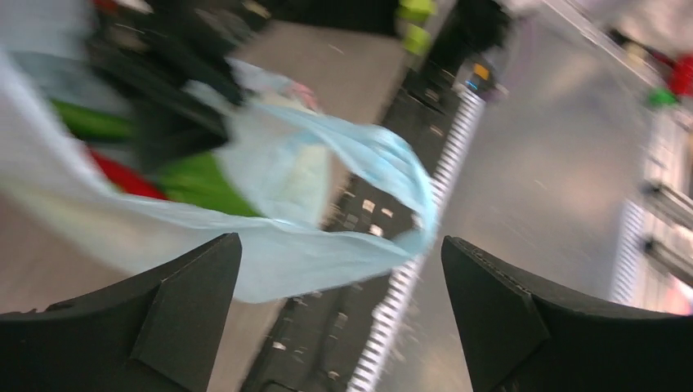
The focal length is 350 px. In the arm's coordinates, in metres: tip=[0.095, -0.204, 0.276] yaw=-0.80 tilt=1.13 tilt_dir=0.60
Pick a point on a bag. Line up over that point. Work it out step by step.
Bag: pixel (133, 230)
Going straight down, the gripper lands at: (264, 265)
Offset right in the image ≈ -0.128 m
Offset up in the image ≈ 0.029 m
Image right, in the arm's axes = (cos(yaw), sin(yaw)) = (cos(-0.80), sin(-0.80)) = (0.697, -0.717)
Image up, in the arm's axes = (-sin(yaw), cos(yaw)) = (0.717, 0.697)
Move = offset right · image right + offset up · image up = -0.128 · (0.697, -0.717) + 0.029 · (0.717, 0.697) = (-0.068, 0.112) m
Target = tip + move = (0.095, -0.204) + (-0.068, 0.112) = (0.027, -0.092) m
Distance to move = √((-0.068)² + 0.112²) = 0.131 m
Lined up before the move (within 0.02 m)? 0.131 ≥ 0.02, so no
